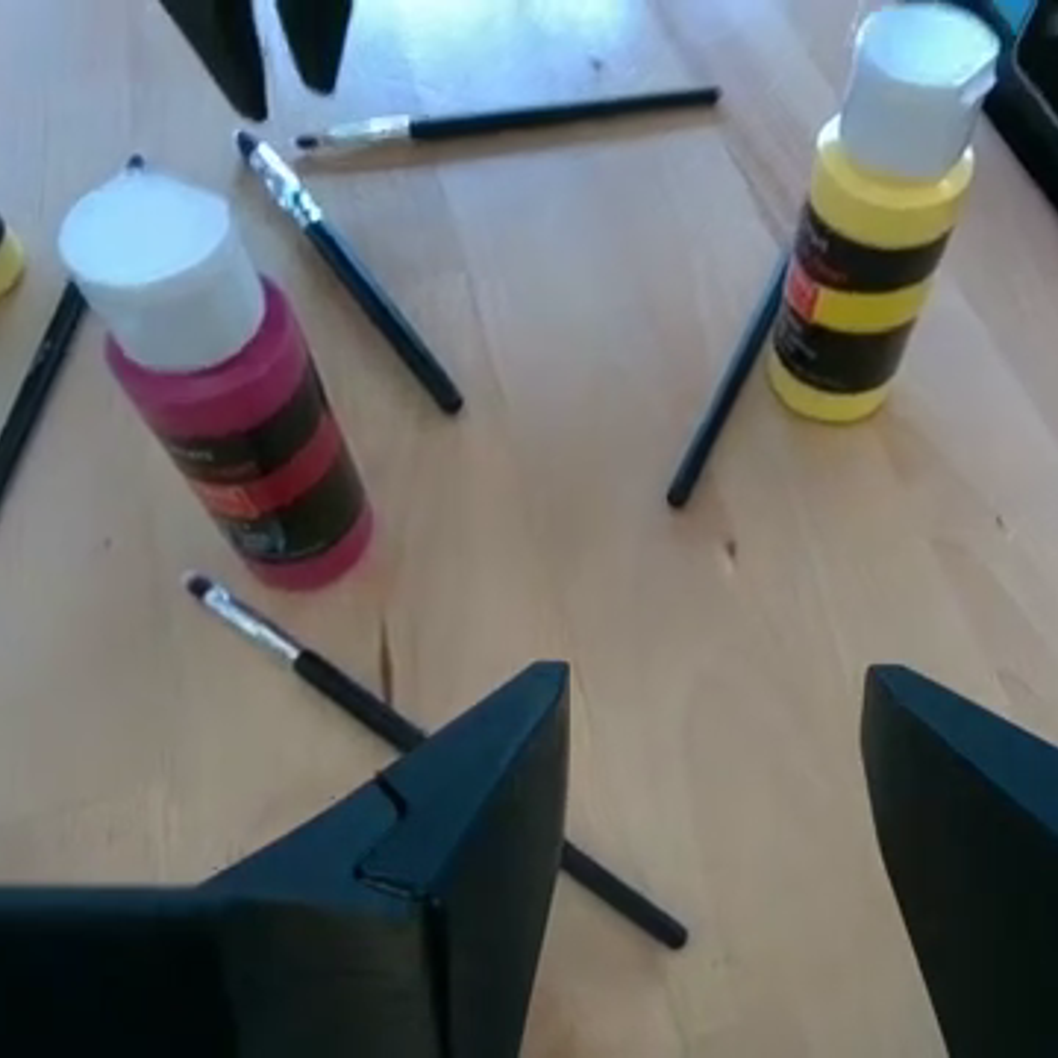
I'd like the distance from the camera to the pink bottle. Answer in inches. A rough figure will do. Leave out the unit. 6
With the gripper opened to 0.8 inches, will the pink bottle fit between the fingers? Return a boolean. false
